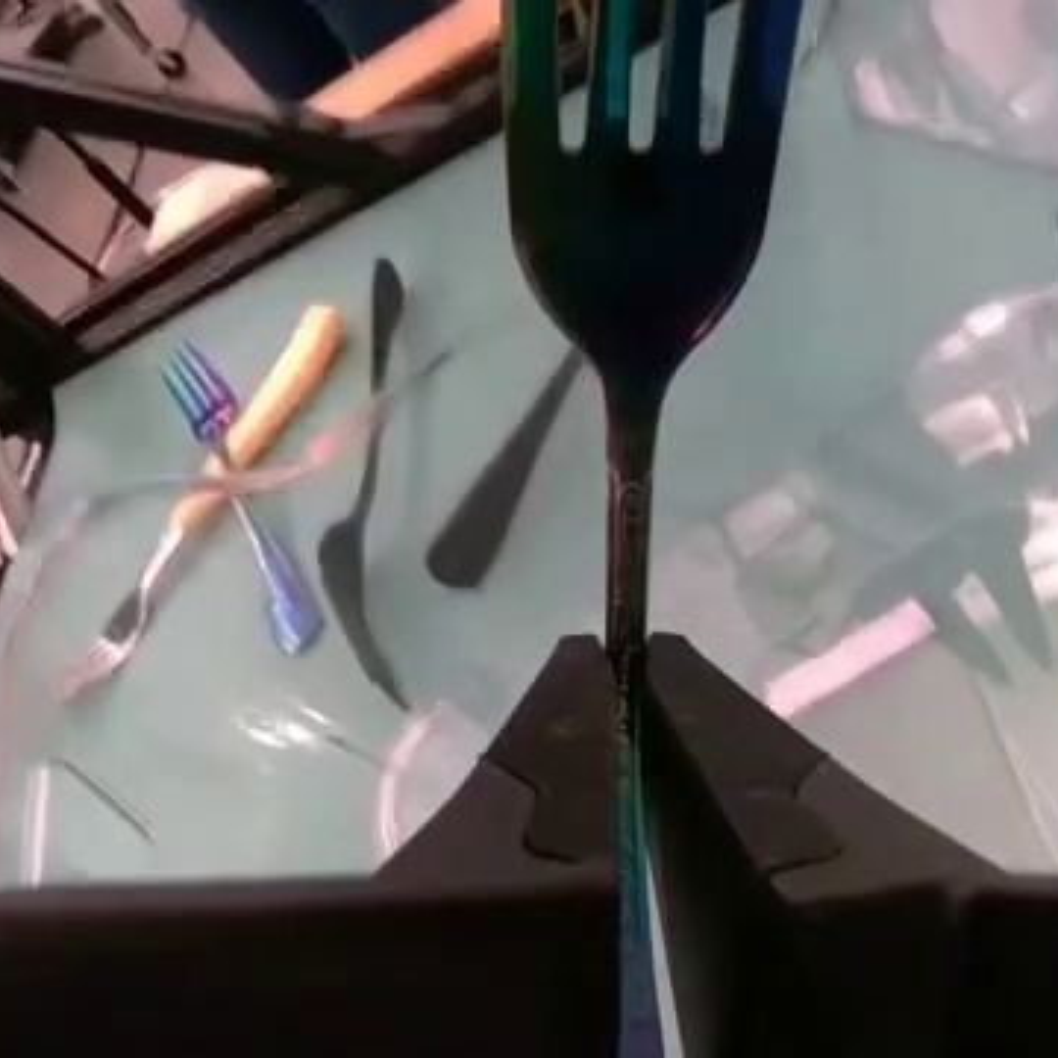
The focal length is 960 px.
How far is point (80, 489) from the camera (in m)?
0.46
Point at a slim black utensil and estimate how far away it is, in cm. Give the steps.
Pixel: (471, 533)
Edges: (442, 583), (572, 387)
Apparent size = √((572 - 442)² + (583 - 387)²) = 235 px
Actual size ≈ 7.9 cm
Depth = focal length × actual size / apparent size = 960 × 7.9 / 235 = 32.3 cm
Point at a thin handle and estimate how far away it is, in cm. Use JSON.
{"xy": [295, 377], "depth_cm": 40.0}
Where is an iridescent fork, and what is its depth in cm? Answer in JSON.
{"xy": [198, 386], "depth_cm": 42.1}
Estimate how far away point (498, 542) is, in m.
0.30
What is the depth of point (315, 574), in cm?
33.9
